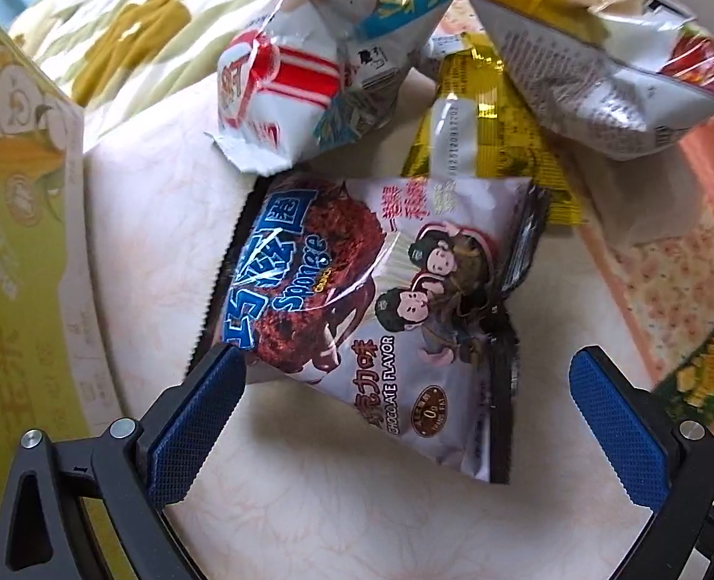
Which is nearest the camera out of the point at (x=137, y=338) and the point at (x=601, y=40)? Answer: The point at (x=601, y=40).
Give me the range from the camera to the point at (x=126, y=263). Answer: 8.6in.
Range to the point at (x=296, y=517)? Answer: 7.3in.
I want to know how far the point at (x=126, y=263) is from the point at (x=296, y=517). Answer: 7.2in.
In this picture, how far from the camera is the point at (x=251, y=45)? Answer: 5.0in.
Please report the distance between the lens and the point at (x=468, y=20). Answer: 8.8in.
Depth to the point at (x=301, y=78), please. Answer: 5.2in.
What is the distance between the point at (x=251, y=45) and the point at (x=137, y=338), measured point to point? Answer: 7.0in.
